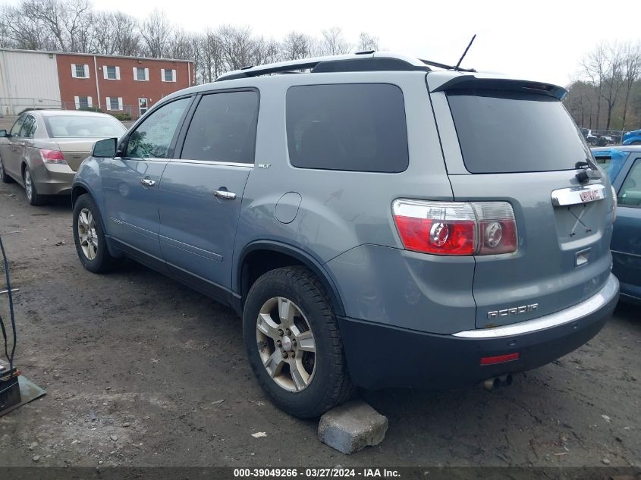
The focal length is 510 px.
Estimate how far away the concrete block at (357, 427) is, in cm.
271.5
